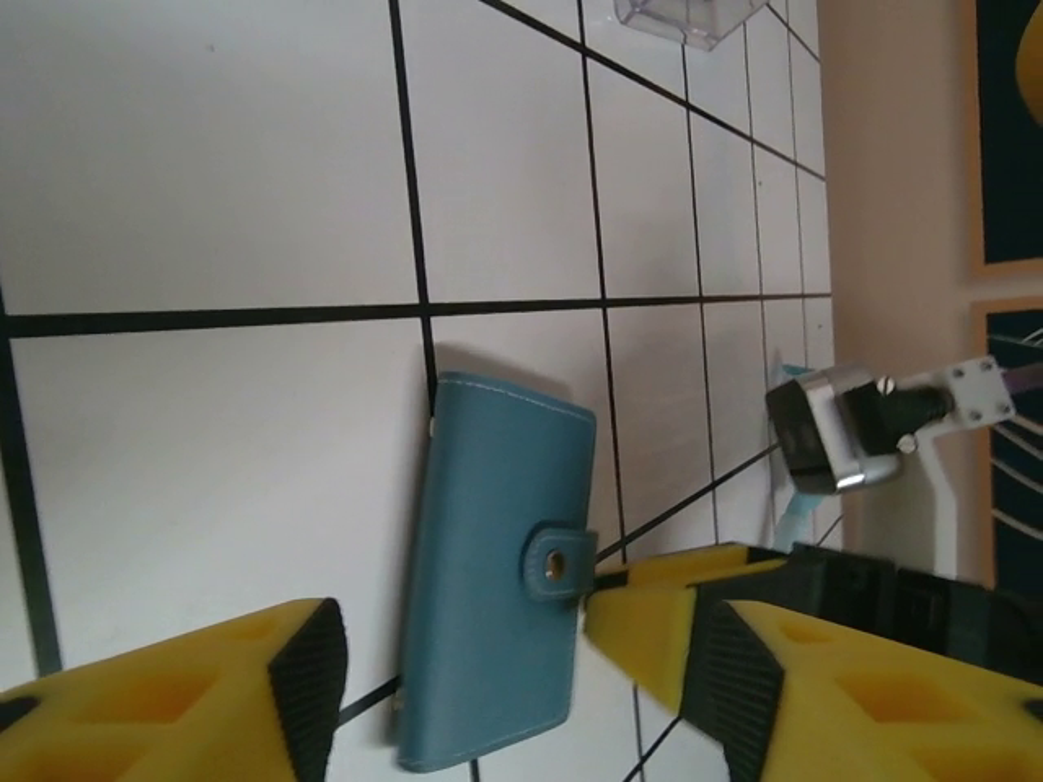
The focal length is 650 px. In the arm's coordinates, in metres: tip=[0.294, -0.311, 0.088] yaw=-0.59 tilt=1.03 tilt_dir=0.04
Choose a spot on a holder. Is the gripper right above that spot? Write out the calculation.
Holder: pixel (497, 571)
Where the gripper would land: (242, 566)
Error right in the picture ~ 0.068 m
Error up in the picture ~ -0.010 m
Picture right, in the arm's axes = (cos(yaw), sin(yaw)) = (cos(-0.59), sin(-0.59)) = (0.831, -0.556)
Picture up, in the arm's axes = (-sin(yaw), cos(yaw)) = (0.556, 0.831)
Move = error right * picture right + error up * picture up = 0.068 * (0.831, -0.556) + (-0.010) * (0.556, 0.831) = (0.051, -0.046) m
Goal = tip + move = (0.294, -0.311) + (0.051, -0.046) = (0.345, -0.357) m
Length of the move = sqrt(0.051**2 + (-0.046)**2) = 0.069 m
Lined up (within 0.02 m)? 0.069 >= 0.02, so no
